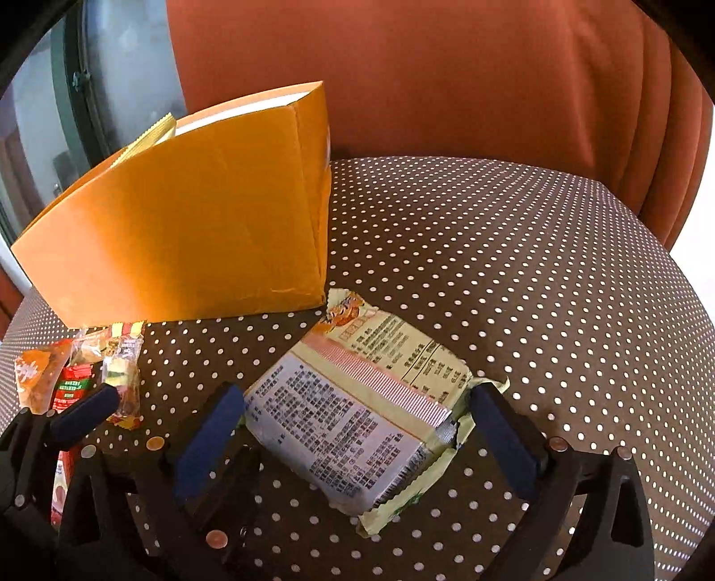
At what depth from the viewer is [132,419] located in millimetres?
104

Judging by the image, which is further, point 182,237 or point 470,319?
point 470,319

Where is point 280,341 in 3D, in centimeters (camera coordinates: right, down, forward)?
(-3.9, 2.0, 14.3)

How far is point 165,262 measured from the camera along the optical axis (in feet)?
0.385

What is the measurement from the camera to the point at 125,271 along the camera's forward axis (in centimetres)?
11.7

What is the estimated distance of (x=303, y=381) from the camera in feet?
0.339

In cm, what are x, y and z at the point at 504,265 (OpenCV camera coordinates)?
(10.8, -2.8, 17.5)

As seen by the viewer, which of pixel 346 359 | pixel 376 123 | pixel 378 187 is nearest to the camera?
pixel 346 359

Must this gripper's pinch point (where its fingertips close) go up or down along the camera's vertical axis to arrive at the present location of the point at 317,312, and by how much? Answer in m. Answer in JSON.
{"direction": "up", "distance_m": 0.032}

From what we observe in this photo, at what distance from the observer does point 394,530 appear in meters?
0.080

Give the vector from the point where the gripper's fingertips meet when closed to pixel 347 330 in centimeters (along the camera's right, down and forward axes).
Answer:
(-0.4, -2.5, -1.1)

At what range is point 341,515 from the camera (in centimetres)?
8.6

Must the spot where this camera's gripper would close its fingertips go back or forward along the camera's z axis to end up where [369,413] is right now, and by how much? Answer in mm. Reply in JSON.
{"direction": "back", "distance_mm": 38}

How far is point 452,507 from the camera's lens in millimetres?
84

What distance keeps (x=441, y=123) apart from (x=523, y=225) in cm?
18.4

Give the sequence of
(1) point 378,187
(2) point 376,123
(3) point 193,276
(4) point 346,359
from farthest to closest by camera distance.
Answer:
(2) point 376,123 → (1) point 378,187 → (3) point 193,276 → (4) point 346,359

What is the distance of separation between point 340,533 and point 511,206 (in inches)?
11.22

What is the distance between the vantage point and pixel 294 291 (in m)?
0.142

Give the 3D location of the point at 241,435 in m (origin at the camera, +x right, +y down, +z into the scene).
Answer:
(-0.053, 0.062, 0.111)

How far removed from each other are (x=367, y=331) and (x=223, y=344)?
0.279ft

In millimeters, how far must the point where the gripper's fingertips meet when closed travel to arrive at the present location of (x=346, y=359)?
26

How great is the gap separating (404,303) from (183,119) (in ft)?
1.063

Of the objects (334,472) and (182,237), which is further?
(182,237)

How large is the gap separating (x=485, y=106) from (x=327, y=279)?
1.032ft

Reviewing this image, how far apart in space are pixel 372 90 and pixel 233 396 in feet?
1.103

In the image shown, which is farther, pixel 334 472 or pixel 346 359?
pixel 346 359

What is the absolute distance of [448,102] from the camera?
0.854 ft
